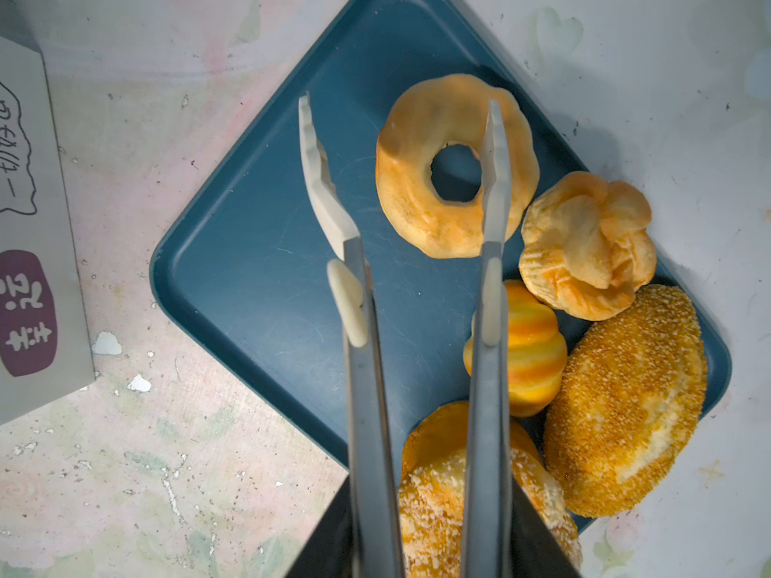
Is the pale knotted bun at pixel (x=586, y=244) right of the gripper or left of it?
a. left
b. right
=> b
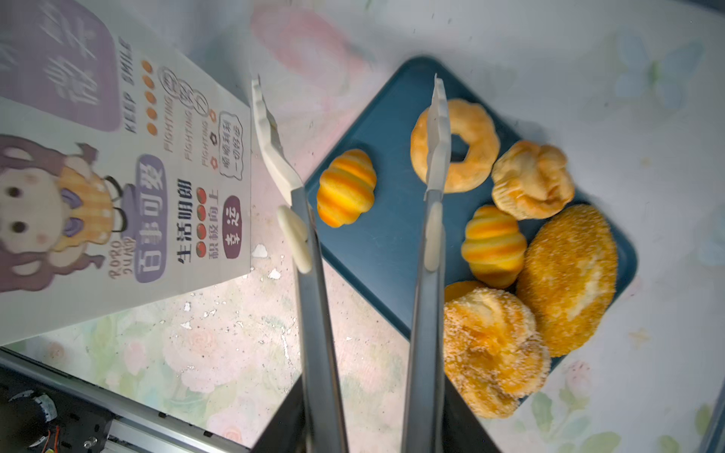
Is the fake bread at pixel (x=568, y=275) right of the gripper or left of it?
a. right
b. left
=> a
